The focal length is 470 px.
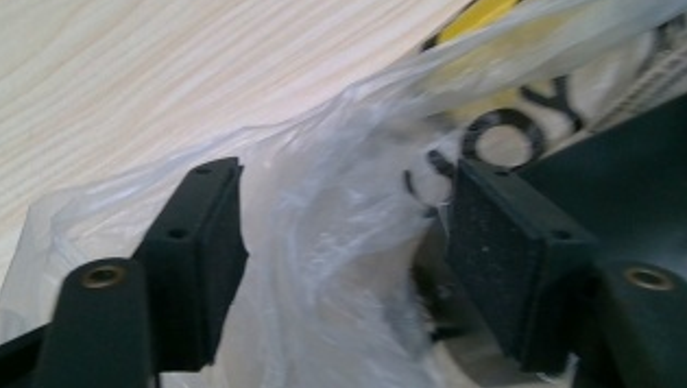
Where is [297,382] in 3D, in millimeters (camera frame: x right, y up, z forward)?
(-15, -62, 153)

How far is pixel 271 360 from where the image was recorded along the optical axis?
6.18 inches

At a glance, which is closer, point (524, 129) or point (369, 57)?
point (524, 129)

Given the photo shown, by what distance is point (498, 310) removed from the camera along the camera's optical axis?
0.090 m

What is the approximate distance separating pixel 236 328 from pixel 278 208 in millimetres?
46

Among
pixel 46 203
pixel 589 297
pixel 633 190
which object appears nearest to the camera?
pixel 589 297

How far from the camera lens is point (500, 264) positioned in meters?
0.089

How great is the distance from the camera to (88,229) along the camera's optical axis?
0.576 ft

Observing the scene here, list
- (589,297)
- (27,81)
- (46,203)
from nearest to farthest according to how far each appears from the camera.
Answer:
1. (589,297)
2. (46,203)
3. (27,81)

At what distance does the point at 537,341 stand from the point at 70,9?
24.2 centimetres

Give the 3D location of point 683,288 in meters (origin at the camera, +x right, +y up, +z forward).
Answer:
(0.049, -0.014, 0.071)

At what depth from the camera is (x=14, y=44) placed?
0.209 metres

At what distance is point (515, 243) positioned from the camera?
0.084 m

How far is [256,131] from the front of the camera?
0.195 metres

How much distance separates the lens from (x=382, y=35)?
222 millimetres

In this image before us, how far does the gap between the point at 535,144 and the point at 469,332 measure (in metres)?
0.066

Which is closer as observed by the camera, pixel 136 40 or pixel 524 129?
pixel 524 129

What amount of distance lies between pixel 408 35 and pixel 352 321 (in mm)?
135

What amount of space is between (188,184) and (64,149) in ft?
0.421

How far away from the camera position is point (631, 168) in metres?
0.156

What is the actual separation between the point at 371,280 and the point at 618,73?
4.36 inches

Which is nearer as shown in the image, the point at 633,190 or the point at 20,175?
the point at 633,190

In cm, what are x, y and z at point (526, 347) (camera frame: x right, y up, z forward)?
(3.1, -2.6, 8.3)
